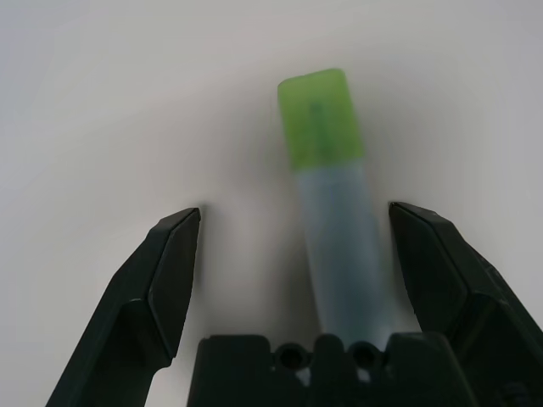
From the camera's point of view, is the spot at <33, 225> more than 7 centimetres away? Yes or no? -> yes
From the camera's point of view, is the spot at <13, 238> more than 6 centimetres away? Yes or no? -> yes
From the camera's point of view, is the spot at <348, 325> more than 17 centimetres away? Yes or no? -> no
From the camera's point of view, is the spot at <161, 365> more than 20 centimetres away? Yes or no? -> no
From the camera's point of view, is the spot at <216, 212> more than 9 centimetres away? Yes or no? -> yes
